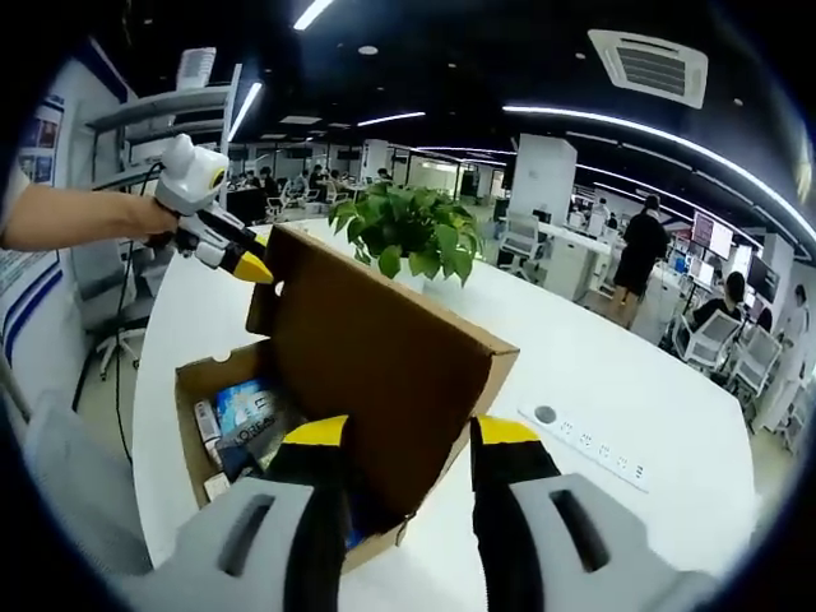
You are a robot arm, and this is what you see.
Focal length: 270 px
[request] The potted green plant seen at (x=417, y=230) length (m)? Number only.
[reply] 0.368
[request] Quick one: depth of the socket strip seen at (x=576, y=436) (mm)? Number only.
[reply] 327
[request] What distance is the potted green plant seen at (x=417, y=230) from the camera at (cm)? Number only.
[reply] 56.3
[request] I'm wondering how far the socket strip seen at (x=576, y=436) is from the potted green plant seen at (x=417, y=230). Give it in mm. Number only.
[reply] 504
